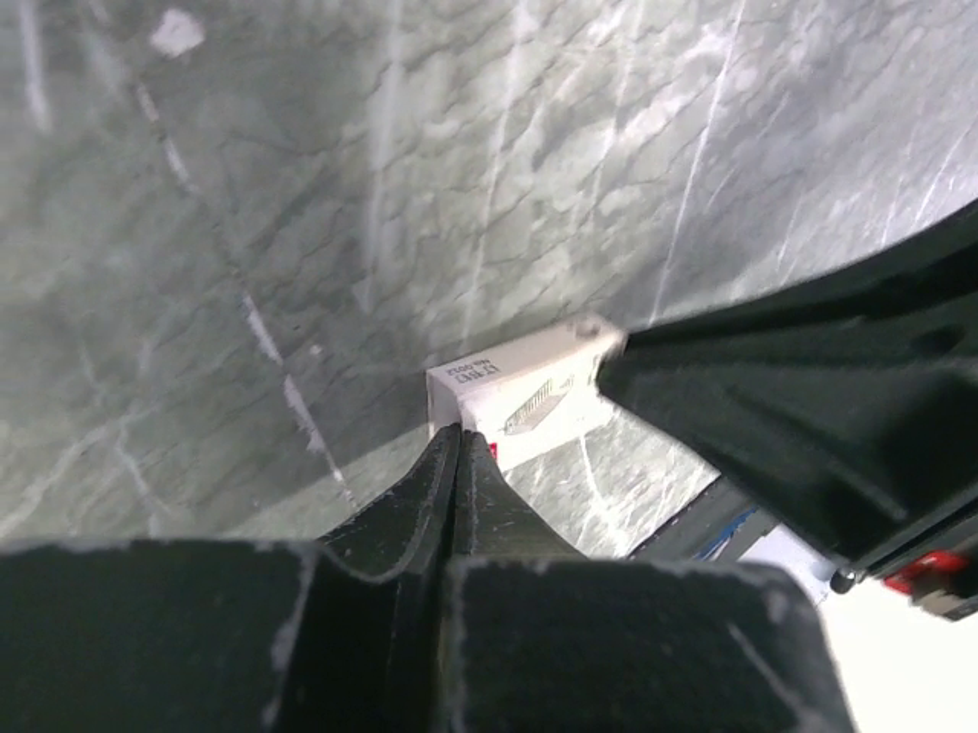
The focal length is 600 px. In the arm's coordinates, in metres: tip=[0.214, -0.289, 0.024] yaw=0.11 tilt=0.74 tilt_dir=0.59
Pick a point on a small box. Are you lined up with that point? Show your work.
Small box: pixel (524, 393)
Spot straight below the gripper: (435, 417)
Error right in the picture ≈ 0.019 m
Error up in the picture ≈ 0.008 m
Picture right, in the arm's axes = (cos(yaw), sin(yaw)) = (cos(0.11), sin(0.11)) = (0.994, 0.110)
Picture up, in the arm's axes = (-sin(yaw), cos(yaw)) = (-0.110, 0.994)
Move = error right × picture right + error up × picture up = 0.019 × (0.994, 0.110) + 0.008 × (-0.110, 0.994) = (0.018, 0.010) m
Target = tip + move = (0.214, -0.289) + (0.018, 0.010) = (0.232, -0.279) m
Length of the move = √(0.018² + 0.010²) = 0.021 m
Lined up (within 0.02 m)? 0.021 ≥ 0.02, so no
